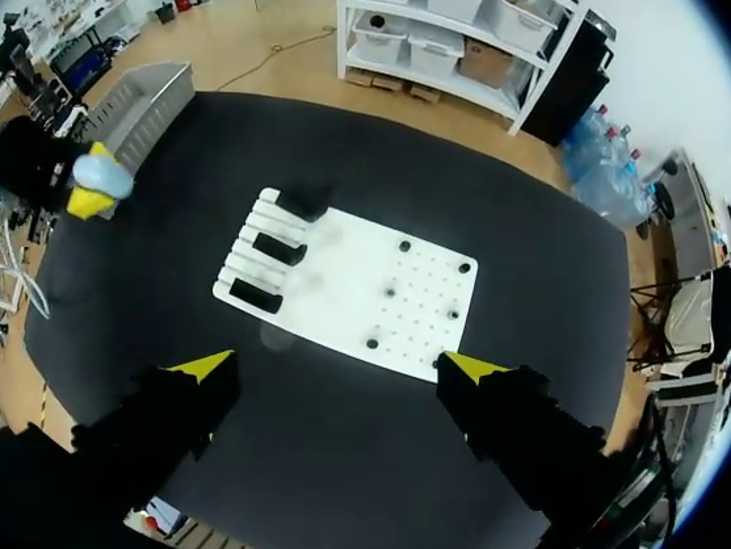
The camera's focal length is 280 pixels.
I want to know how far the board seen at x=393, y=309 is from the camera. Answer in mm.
approx. 312 mm
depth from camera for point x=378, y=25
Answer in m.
approx. 0.962 m
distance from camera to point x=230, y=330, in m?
approx. 0.295 m
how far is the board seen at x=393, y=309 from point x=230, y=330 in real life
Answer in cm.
approx. 19.1 cm
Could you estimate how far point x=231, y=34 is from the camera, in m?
approx. 1.605 m
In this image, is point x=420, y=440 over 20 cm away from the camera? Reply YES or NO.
YES
